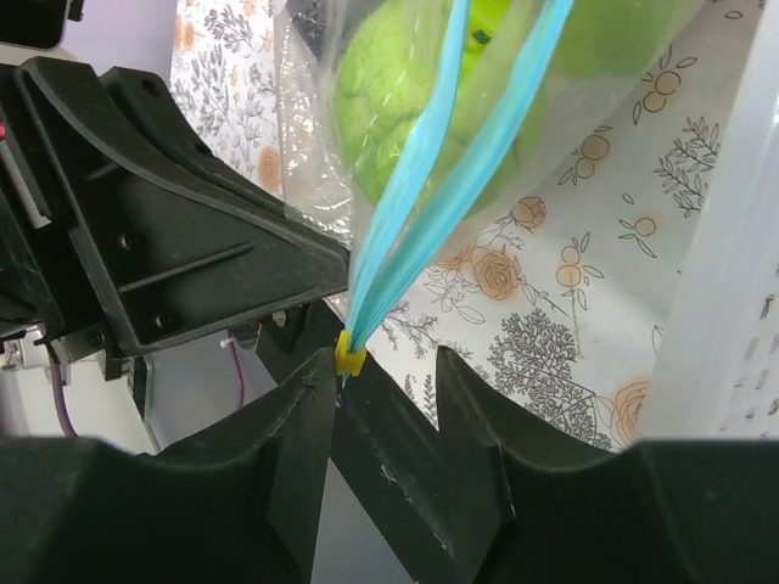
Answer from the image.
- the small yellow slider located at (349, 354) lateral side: left
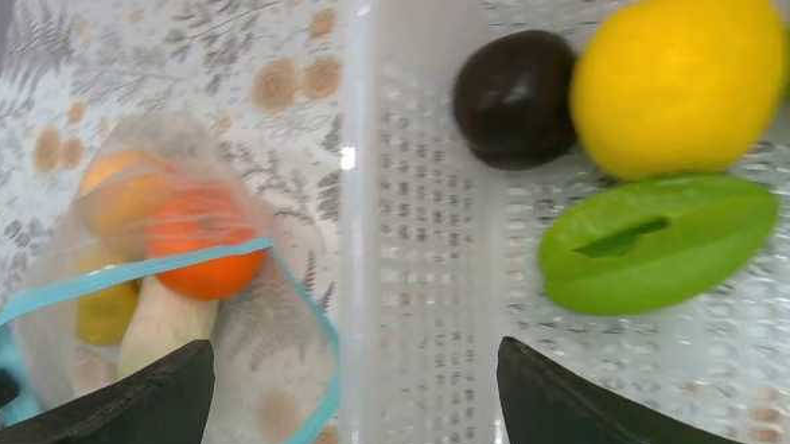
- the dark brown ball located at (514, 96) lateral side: right
